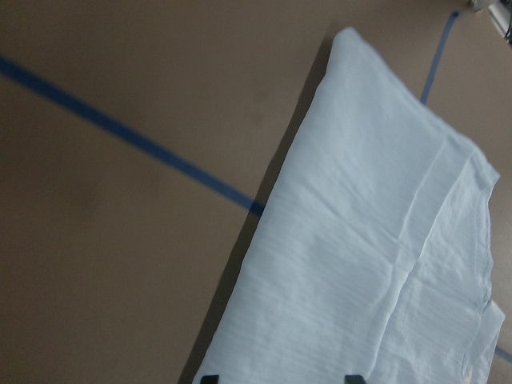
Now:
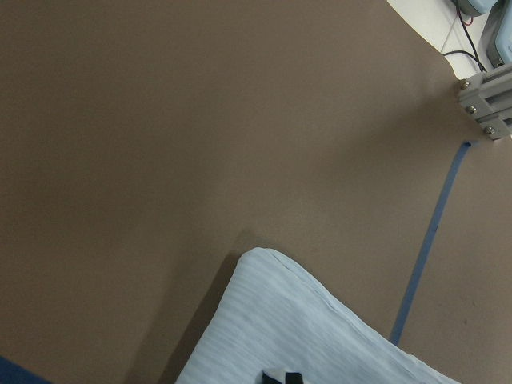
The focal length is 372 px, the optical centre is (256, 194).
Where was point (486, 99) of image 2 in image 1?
out of view
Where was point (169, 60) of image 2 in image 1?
out of view
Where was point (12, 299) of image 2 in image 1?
[157, 104]
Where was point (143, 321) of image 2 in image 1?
[242, 127]
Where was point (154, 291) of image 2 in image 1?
[247, 107]
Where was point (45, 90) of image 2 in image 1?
out of view
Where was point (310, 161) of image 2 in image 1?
[344, 13]
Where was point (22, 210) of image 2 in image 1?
[152, 37]
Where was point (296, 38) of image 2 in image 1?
out of view
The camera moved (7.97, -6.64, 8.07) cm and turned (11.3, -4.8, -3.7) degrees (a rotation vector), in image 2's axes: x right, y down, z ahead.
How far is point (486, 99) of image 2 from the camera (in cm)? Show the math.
Same point in image 1: out of view, so can't triangulate
Depth ≈ 36.2 cm
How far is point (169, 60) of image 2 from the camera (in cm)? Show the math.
Same point in image 1: out of view, so can't triangulate
Depth ≈ 24.7 cm
